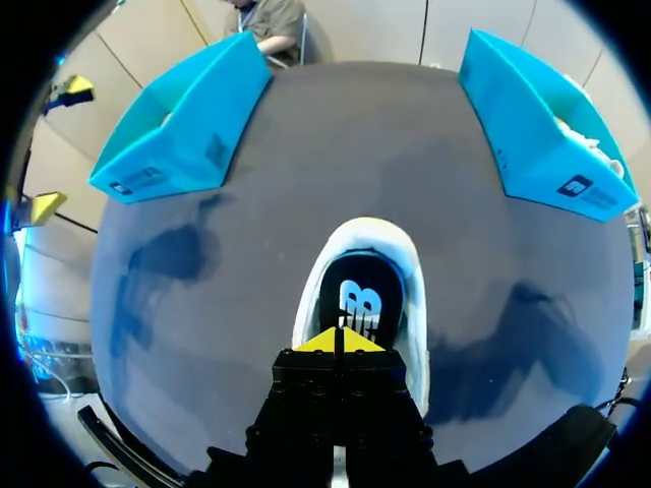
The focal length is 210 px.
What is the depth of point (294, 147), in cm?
27.6
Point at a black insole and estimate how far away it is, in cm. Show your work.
Location: (360, 292)
Edges: (320, 285), (402, 307)
Span in pixels = sqrt((402 - 320)^2 + (307 - 285)^2) = 85 px
Physical span ≈ 5.5 cm
Distance from the camera = focal length * physical span / span in pixels = 210 * 5.5 / 85 = 13.6 cm
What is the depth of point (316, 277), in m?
0.14
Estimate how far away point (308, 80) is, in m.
0.32
